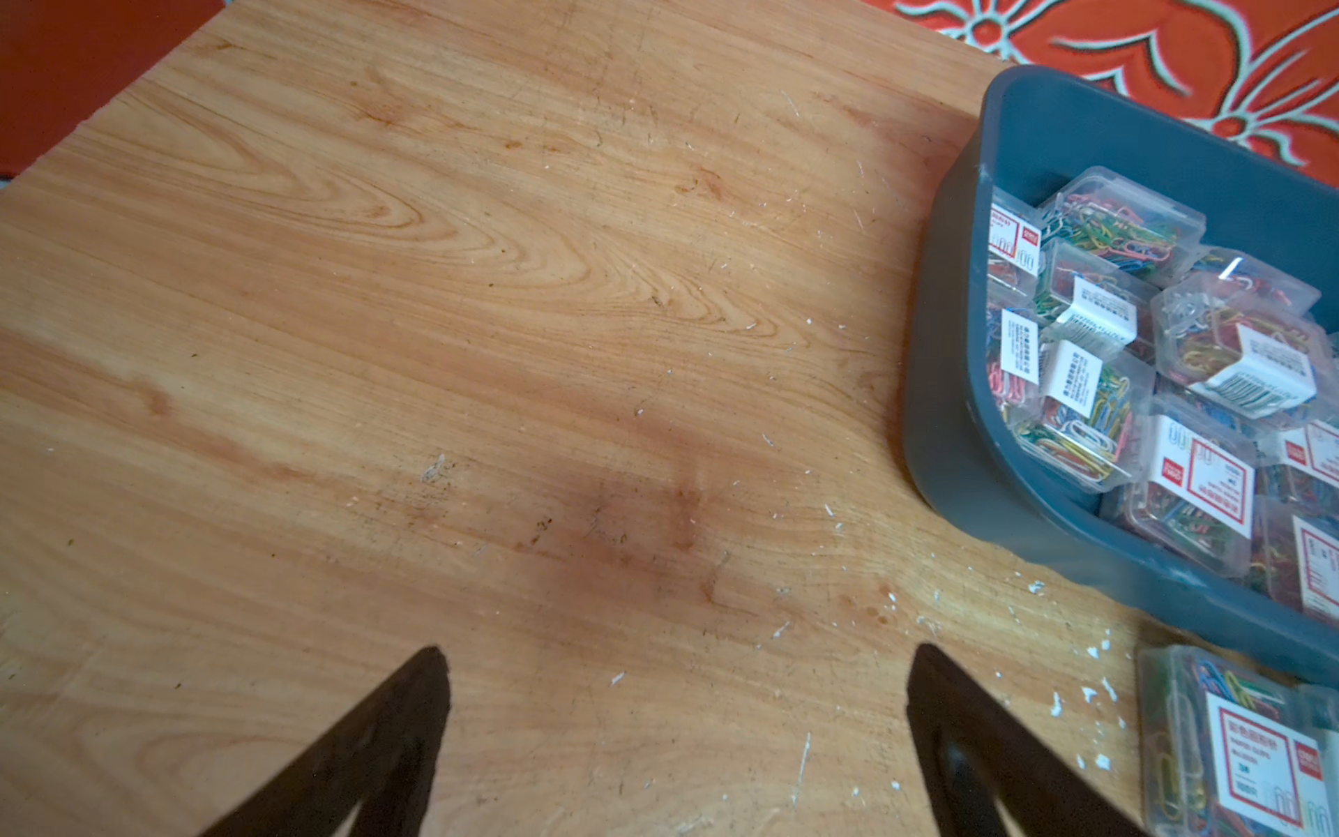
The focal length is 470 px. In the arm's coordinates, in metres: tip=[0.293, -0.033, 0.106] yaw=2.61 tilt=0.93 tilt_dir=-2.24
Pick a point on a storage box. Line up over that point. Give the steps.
Storage box: pixel (942, 363)
Spot straight below the gripper: (632, 659)
Offset right in the picture ≈ 0.114 m
Offset up in the picture ≈ 0.098 m
Picture right, in the arm's axes = (cos(yaw), sin(yaw)) = (cos(2.61), sin(2.61)) = (-0.862, 0.507)
Picture up, in the arm's axes = (-sin(yaw), cos(yaw)) = (-0.507, -0.862)
Move = offset right × picture right + offset up × picture up = 0.114 × (-0.862, 0.507) + 0.098 × (-0.507, -0.862) = (-0.148, -0.027) m
Goal = tip + move = (0.293, -0.033) + (-0.148, -0.027) = (0.145, -0.060) m
Distance to move = √((-0.148)² + (-0.027)²) = 0.150 m
Lined up already (within 0.02 m)? 0.150 ≥ 0.02, so no
